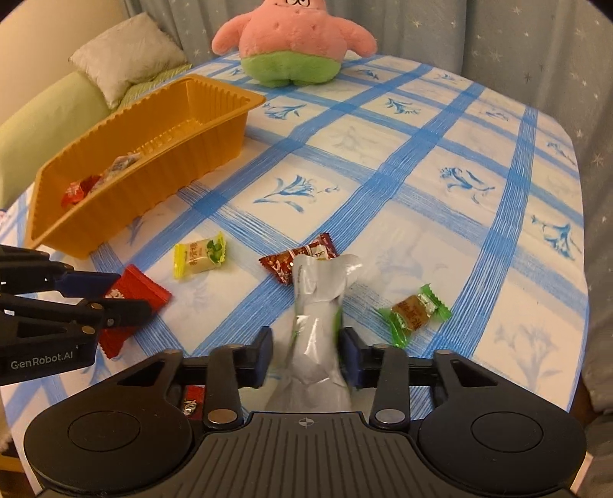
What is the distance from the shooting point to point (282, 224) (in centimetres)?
22.8

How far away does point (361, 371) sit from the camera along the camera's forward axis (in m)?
0.095

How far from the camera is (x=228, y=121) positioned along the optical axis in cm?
23.4

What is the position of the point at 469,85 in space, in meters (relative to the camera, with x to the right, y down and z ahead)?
(0.310, -0.340, 0.398)

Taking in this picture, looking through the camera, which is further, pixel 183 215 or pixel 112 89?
pixel 112 89

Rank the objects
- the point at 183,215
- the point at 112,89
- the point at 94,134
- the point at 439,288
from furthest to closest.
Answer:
the point at 112,89
the point at 94,134
the point at 183,215
the point at 439,288

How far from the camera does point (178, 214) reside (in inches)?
9.77

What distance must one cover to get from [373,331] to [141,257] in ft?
0.654

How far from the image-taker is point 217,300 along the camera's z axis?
0.635 ft

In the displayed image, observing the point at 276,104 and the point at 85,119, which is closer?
the point at 276,104

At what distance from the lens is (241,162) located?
0.926ft

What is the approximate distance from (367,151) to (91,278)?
0.271 metres

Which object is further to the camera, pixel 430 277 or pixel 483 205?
pixel 483 205

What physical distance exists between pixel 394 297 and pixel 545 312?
0.126m

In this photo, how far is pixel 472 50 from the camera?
0.411 m

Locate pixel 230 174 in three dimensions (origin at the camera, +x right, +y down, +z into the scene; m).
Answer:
(-0.077, -0.091, 0.272)

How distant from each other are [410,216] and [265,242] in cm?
11.8

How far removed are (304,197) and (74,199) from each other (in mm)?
269

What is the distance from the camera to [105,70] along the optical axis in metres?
0.745

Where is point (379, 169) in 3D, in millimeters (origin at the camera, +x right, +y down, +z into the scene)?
(70, -91, 255)

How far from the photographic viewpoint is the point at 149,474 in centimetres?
3.5

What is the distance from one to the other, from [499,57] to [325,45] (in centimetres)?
41.6

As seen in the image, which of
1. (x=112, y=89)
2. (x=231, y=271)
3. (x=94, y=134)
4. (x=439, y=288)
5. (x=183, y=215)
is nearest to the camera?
(x=439, y=288)
